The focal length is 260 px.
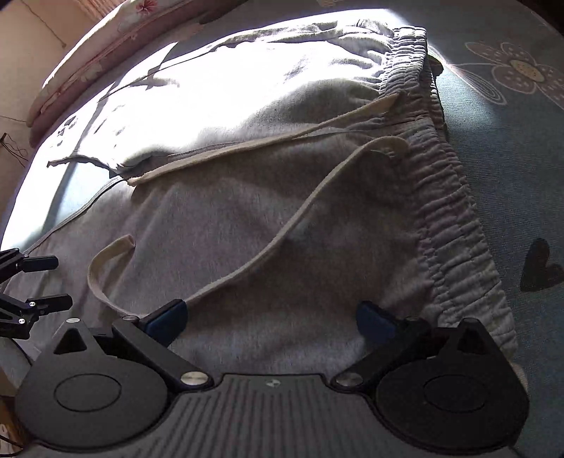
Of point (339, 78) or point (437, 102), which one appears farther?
point (339, 78)

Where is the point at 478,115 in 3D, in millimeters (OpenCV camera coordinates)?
(165, -103, 152)

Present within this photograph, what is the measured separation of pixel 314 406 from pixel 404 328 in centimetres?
5.4

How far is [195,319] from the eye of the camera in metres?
0.164

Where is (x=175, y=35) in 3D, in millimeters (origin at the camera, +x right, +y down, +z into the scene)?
(-285, -570, 520)

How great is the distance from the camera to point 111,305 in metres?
0.187

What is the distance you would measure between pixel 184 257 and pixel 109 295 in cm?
9.9

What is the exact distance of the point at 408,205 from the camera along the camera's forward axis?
0.140 meters

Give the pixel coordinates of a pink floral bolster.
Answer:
(106, 42)

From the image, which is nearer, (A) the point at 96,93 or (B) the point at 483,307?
(B) the point at 483,307

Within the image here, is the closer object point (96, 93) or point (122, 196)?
point (122, 196)

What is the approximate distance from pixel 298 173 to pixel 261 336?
0.346ft

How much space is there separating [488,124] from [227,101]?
251 mm

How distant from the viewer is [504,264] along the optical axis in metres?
0.112

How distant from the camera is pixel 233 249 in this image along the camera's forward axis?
0.569 ft

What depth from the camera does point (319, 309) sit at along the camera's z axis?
0.142m

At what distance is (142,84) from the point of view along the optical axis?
1.298 feet

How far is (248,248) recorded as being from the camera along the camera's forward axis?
0.557 ft
